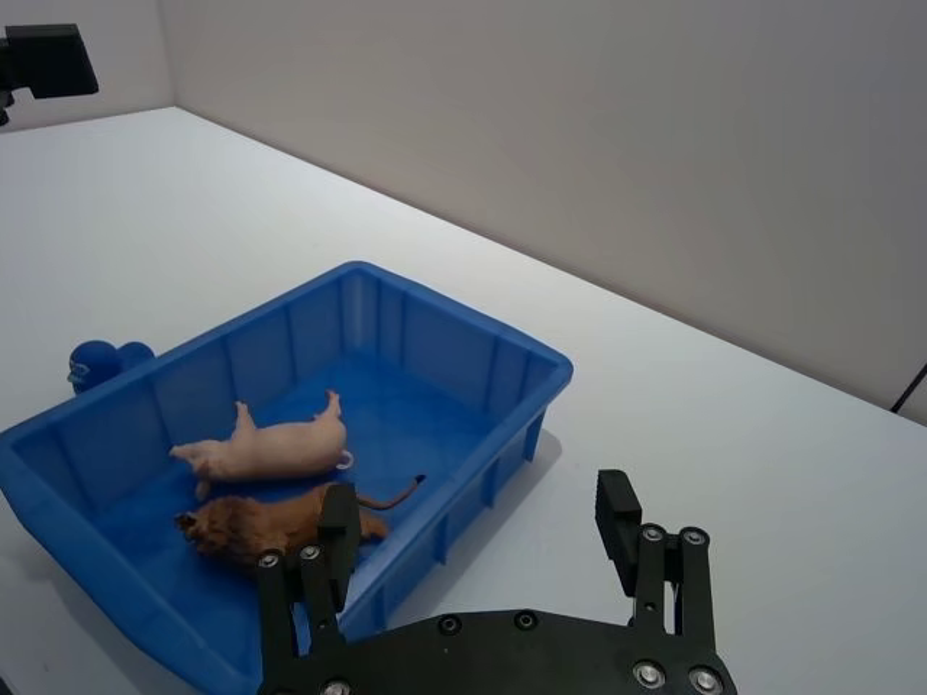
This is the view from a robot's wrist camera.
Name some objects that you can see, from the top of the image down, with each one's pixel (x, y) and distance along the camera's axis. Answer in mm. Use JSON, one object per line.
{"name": "blue toy figure", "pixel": [91, 364], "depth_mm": 341}
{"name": "blue plastic bin", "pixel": [428, 382], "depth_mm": 409}
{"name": "pink pig figurine", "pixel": [313, 448], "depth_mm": 319}
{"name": "brown lion figurine", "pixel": [238, 530], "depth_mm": 267}

